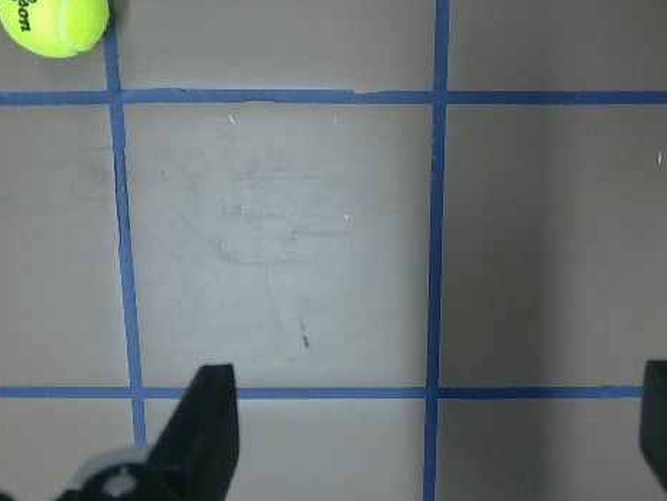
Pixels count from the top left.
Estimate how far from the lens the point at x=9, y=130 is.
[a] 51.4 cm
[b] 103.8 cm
a
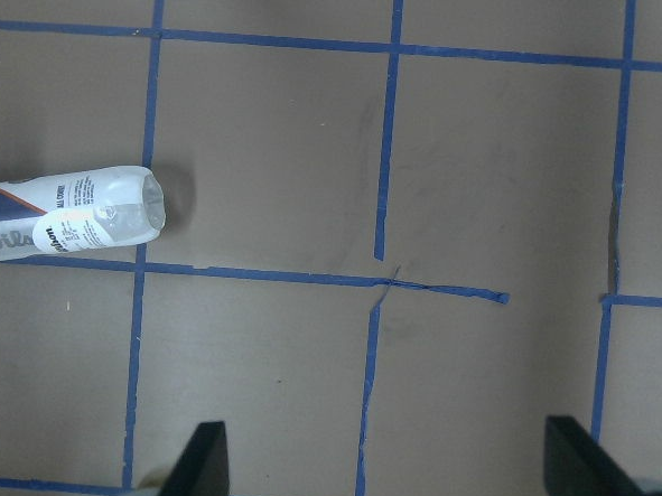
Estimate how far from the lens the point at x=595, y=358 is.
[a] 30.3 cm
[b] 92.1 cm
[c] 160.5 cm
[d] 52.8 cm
d
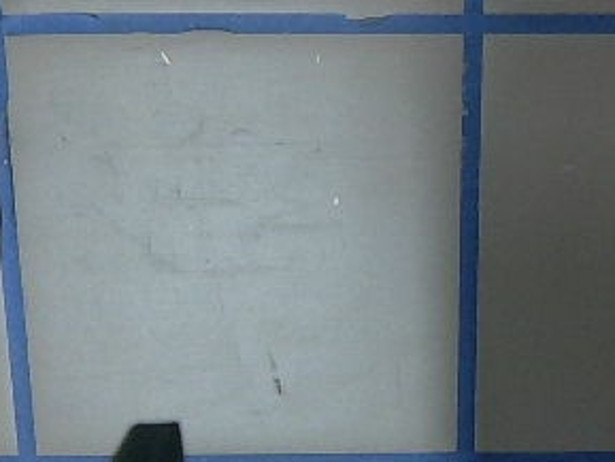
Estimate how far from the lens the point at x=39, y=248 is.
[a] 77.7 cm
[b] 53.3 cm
b
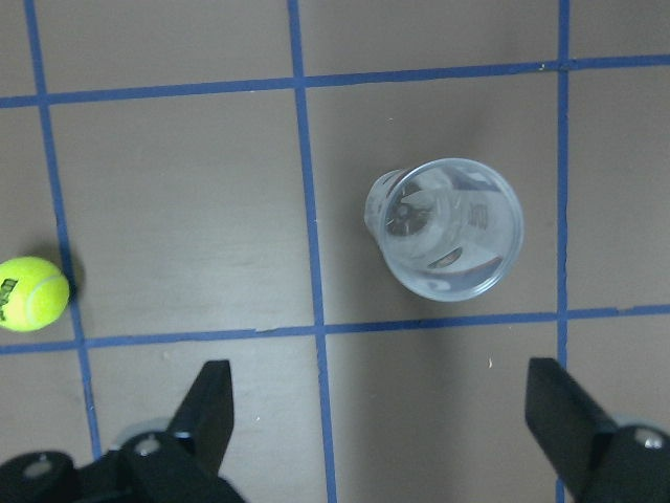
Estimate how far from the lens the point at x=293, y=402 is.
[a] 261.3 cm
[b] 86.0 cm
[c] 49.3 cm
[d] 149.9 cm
c
